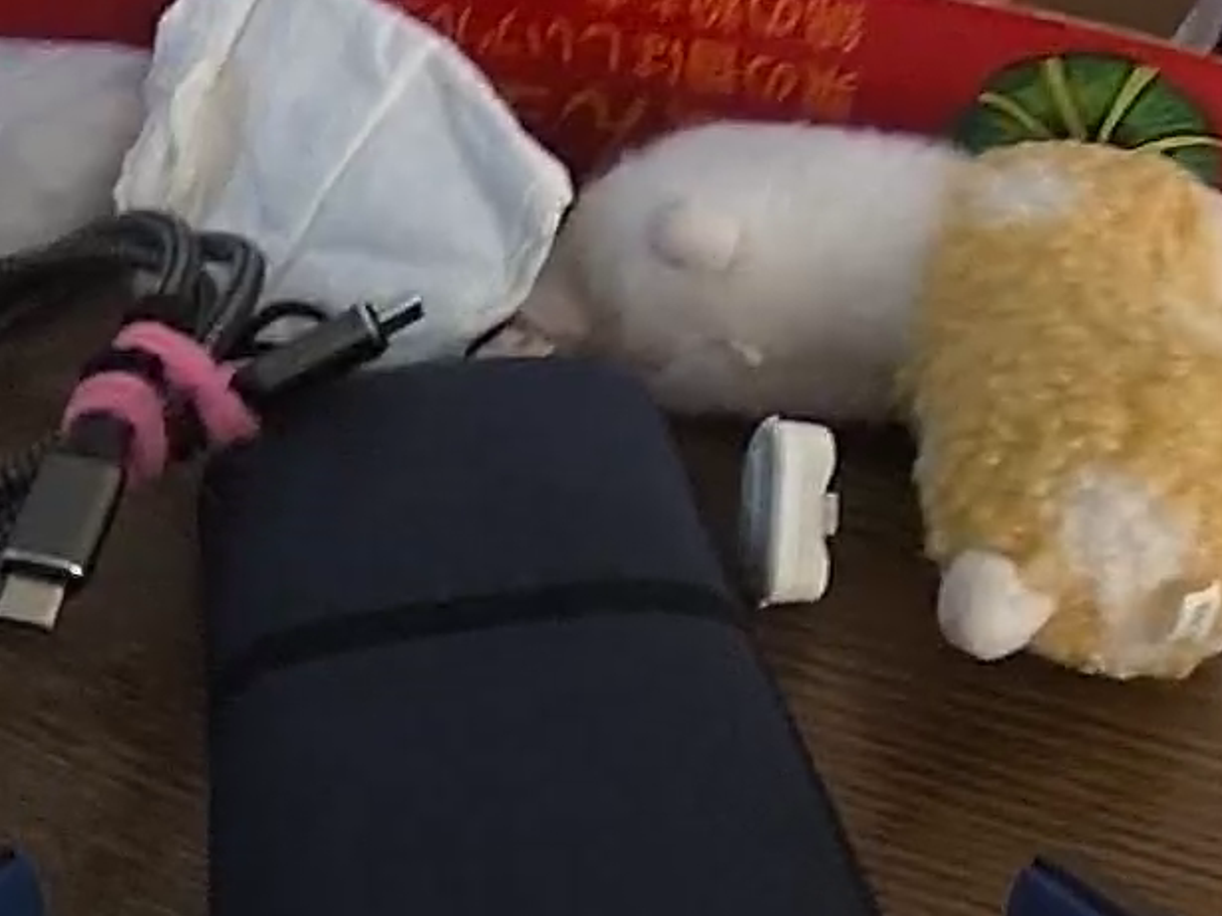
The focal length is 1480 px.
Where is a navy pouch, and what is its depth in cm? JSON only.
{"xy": [507, 754], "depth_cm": 16.1}
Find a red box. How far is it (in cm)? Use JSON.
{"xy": [626, 18], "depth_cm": 29.6}
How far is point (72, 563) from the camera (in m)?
0.180
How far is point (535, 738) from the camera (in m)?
0.164
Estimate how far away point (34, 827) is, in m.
0.186
